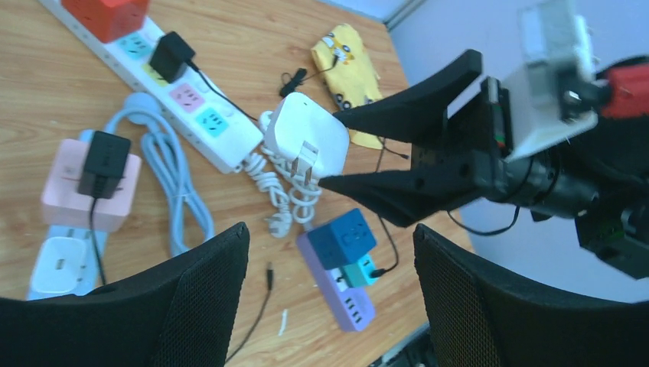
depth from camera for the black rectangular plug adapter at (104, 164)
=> About 237 millimetres.
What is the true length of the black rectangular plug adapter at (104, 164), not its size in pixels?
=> About 52 millimetres.
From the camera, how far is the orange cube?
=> About 340 millimetres.
